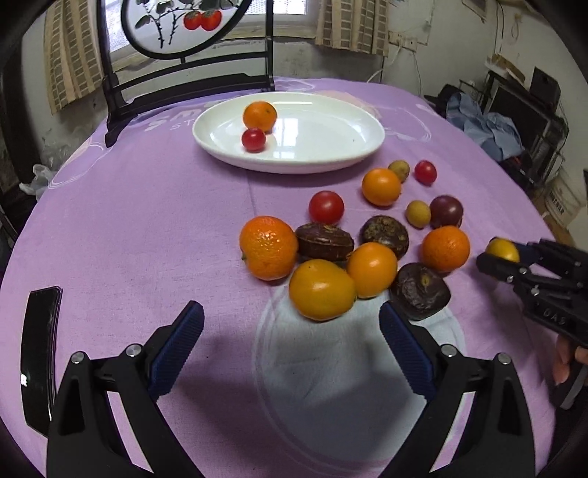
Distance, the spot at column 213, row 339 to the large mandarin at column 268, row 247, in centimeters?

~7.0 centimeters

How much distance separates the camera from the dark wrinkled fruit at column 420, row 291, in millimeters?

~135 millimeters

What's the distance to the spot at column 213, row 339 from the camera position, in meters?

~0.131 meters

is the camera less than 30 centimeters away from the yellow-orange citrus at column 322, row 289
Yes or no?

Yes

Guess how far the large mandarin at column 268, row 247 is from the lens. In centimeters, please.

~13.7 centimeters

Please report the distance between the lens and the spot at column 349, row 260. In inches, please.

~5.8 inches

